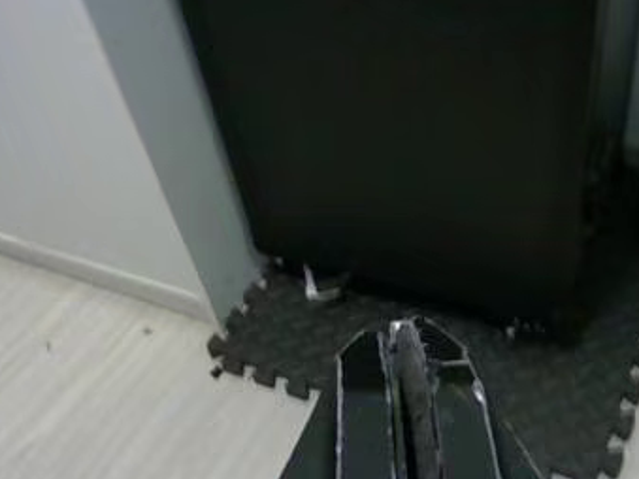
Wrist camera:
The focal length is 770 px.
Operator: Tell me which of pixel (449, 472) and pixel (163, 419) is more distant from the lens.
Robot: pixel (163, 419)
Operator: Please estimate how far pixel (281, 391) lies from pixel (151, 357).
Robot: 22.8 cm
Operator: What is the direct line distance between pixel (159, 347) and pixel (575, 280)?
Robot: 61.8 cm
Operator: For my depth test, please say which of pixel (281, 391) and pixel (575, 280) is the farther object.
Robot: pixel (281, 391)
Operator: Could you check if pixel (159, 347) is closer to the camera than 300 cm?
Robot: yes
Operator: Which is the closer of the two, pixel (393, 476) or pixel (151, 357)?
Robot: pixel (393, 476)
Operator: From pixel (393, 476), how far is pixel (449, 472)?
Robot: 0.6 cm
